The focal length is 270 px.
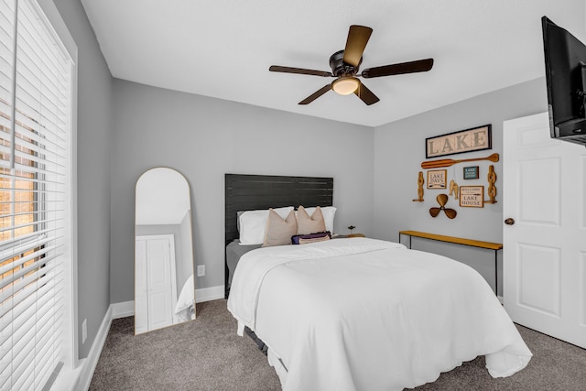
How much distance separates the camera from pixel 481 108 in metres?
3.26

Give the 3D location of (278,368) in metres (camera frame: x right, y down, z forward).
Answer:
(-0.09, 1.12, 1.76)

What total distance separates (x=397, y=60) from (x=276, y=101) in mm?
1521

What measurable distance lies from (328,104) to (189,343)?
10.0 ft

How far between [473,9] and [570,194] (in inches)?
71.8

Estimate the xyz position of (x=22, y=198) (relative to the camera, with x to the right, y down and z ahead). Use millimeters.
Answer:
(-1191, 12, 1200)

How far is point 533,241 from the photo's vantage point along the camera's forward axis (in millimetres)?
2615

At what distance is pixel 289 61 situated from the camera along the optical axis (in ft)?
8.06

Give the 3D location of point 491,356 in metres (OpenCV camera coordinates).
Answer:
(1.40, 1.14, 1.93)

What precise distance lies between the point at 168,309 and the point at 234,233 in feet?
3.48

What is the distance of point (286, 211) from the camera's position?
3.37 meters

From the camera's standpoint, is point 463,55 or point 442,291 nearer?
point 442,291

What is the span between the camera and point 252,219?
3.14m

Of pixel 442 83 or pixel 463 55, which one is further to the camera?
pixel 442 83

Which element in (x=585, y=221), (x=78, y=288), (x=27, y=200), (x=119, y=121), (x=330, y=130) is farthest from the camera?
(x=330, y=130)

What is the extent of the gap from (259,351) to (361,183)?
3.13 meters

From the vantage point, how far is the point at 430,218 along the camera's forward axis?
12.6 ft

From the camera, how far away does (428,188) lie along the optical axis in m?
3.86

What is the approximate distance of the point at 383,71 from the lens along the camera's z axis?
2.03 metres

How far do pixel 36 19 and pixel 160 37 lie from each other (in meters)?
1.08

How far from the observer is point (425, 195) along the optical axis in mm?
3918

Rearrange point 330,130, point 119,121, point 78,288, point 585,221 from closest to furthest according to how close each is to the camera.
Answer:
point 78,288 < point 585,221 < point 119,121 < point 330,130

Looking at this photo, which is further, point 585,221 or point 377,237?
point 377,237
